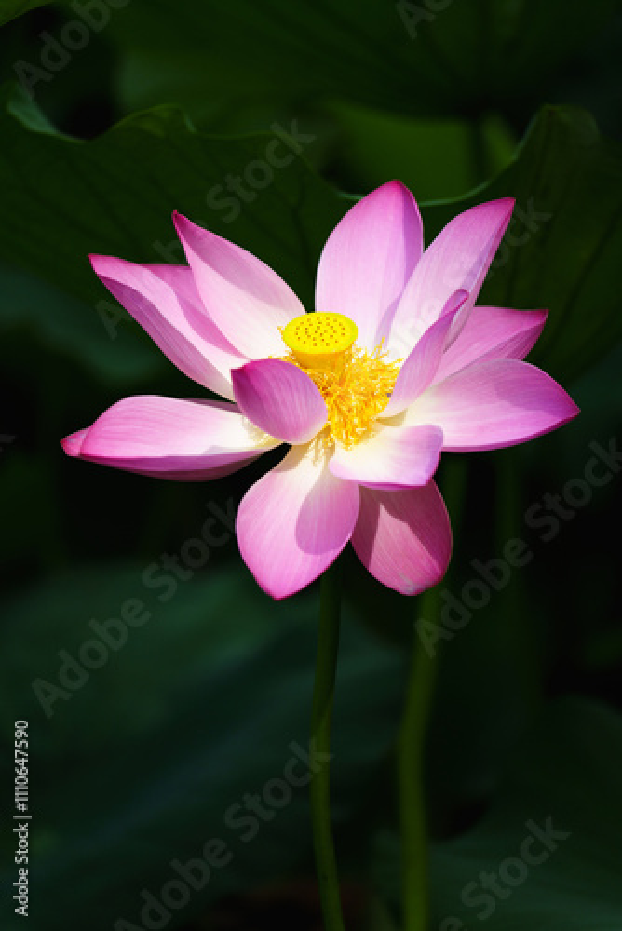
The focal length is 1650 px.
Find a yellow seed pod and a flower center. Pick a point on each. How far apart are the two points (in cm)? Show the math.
Yellow seed pod: pixel (321, 339), depth ≈ 67.6 cm
Flower center: pixel (341, 373), depth ≈ 69.1 cm
Offset in the image plane ≈ 1.6 cm
Depth offset = 69.1 - 67.6 = 1.5 cm
Distance = √(offset in the image plane² + depth offset²) = √(1.6² + 1.5²) = 2.2 cm
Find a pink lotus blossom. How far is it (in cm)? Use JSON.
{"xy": [332, 386], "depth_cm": 68.9}
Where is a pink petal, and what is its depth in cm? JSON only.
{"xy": [170, 438], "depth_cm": 64.2}
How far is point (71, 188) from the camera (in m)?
0.82
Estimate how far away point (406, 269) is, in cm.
70.4
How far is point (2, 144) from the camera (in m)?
0.81
